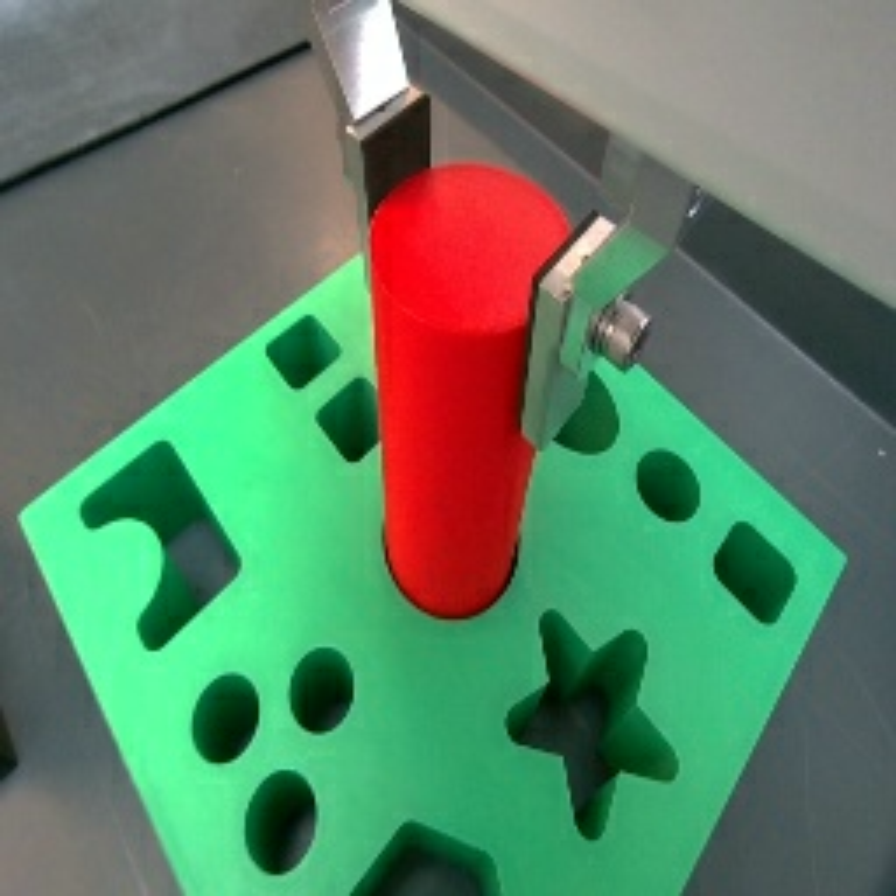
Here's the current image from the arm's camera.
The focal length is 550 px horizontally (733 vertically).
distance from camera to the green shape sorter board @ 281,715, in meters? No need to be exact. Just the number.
0.18

